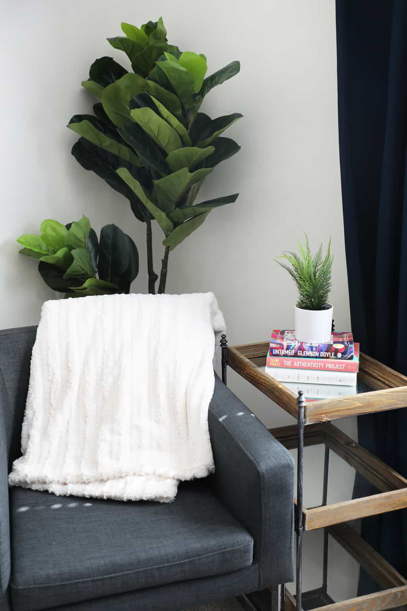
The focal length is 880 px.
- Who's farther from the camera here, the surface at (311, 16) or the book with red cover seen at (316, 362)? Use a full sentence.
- Of the surface at (311, 16) and the book with red cover seen at (316, 362), the one farther from the camera is the surface at (311, 16).
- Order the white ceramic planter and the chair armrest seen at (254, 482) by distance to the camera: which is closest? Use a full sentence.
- Checking the white ceramic planter against the chair armrest seen at (254, 482), the one with less depth is the chair armrest.
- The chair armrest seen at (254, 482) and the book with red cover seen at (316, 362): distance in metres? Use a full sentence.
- The distance from the chair armrest seen at (254, 482) to the book with red cover seen at (316, 362) is 0.40m.
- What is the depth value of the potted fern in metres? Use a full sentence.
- The distance between the camera and the potted fern comes out to 2.23m.
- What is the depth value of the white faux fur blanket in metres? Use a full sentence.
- Along the camera's viewing axis, the white faux fur blanket is 2.19m out.
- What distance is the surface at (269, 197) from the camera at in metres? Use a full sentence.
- The range from the camera to the surface at (269, 197) is 2.68m.
